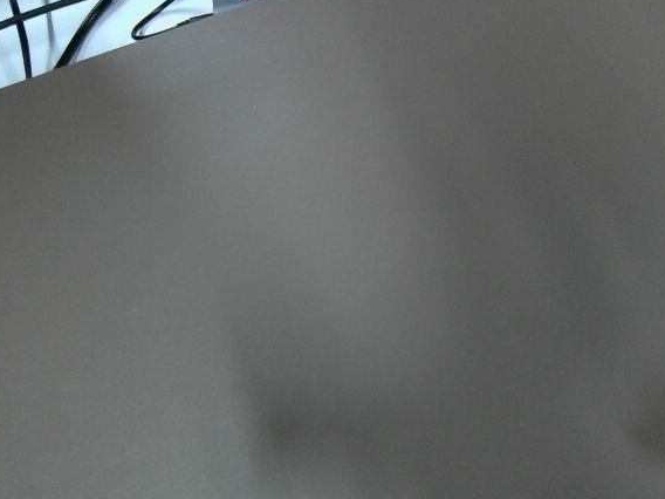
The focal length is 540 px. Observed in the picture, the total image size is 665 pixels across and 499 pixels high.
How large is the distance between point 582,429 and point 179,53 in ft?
0.851

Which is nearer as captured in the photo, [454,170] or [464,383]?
[464,383]

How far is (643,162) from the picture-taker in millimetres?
244

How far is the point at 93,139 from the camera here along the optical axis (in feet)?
0.905

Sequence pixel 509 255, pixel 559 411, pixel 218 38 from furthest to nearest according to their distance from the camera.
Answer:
pixel 218 38, pixel 509 255, pixel 559 411

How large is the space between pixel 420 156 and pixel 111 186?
0.496 ft

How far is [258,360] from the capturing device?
234mm

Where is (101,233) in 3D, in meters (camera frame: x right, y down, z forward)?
(-0.111, -0.008, 0.259)

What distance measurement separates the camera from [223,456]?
0.224m

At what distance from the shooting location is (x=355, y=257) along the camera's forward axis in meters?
0.244

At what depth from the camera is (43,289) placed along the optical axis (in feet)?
0.832

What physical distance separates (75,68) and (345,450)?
240 mm

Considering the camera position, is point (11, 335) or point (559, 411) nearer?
point (559, 411)

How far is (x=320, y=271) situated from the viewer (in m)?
0.243

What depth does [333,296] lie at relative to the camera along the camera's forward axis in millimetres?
239

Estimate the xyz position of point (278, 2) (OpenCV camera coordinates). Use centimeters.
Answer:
(-2.9, -13.2, 28.9)

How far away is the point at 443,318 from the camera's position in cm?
23.2

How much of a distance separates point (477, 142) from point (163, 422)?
0.187 metres

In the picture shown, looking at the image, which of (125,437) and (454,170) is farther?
(454,170)

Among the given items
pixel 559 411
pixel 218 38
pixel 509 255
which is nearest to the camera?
pixel 559 411

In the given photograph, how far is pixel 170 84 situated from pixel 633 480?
27.3 cm

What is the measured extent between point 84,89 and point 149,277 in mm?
114

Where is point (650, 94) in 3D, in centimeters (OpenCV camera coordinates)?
(14.8, -7.2, 25.3)
